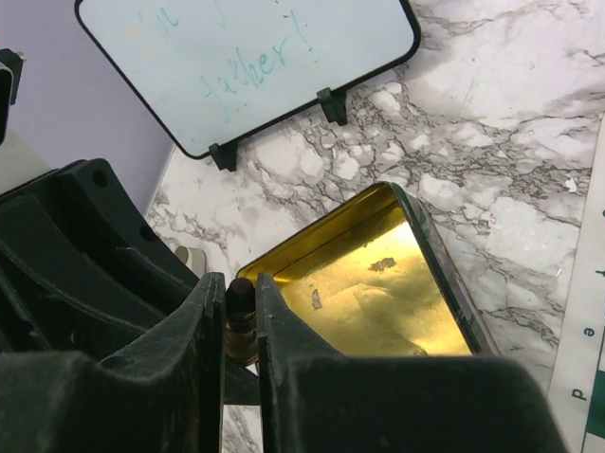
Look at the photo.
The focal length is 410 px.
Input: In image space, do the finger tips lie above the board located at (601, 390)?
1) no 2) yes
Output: 2)
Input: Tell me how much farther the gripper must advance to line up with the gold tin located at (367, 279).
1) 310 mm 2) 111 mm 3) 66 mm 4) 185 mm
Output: 2)
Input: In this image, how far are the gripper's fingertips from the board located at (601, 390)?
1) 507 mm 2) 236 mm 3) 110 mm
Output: 2)
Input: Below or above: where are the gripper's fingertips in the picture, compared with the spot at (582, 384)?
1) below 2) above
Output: 2)
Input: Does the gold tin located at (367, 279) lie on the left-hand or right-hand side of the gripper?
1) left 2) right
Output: 2)
